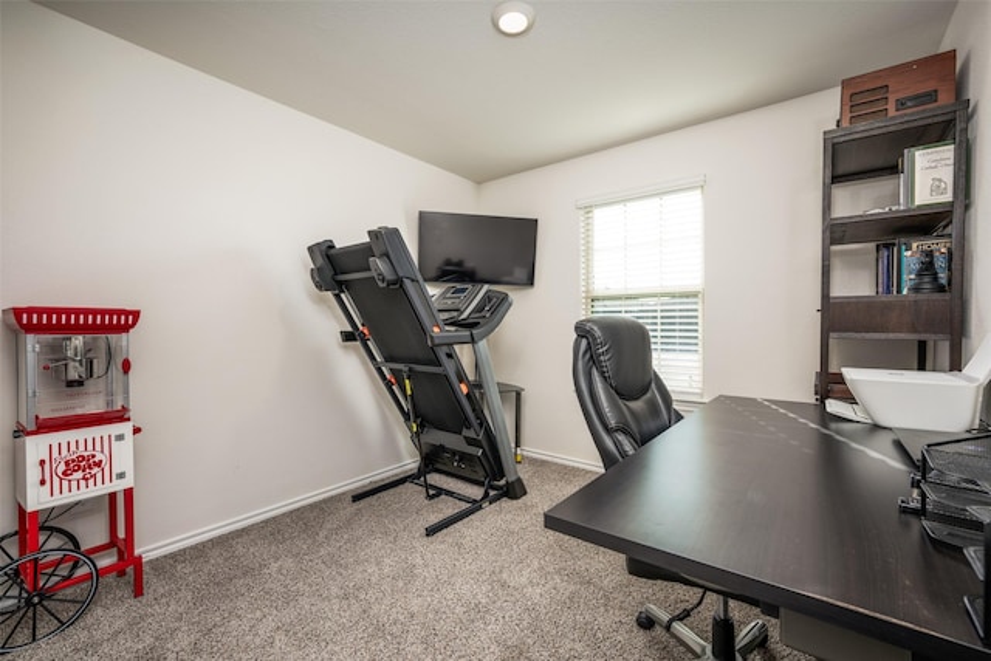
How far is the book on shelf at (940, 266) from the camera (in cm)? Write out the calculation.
Edges: (917, 238), (917, 293)
Actual size ≈ 24.4 cm
Size in the image = 293 - 238 = 55 px
Focal length ≈ 420 px
Depth = focal length × actual size / size in the image = 420 × 24.4 / 55 = 186.3 cm
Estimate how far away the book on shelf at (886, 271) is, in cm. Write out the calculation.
Edges: (886, 242), (886, 294)
Actual size ≈ 25.5 cm
Size in the image = 294 - 242 = 52 px
Depth = focal length × actual size / size in the image = 420 × 25.5 / 52 = 206.0 cm
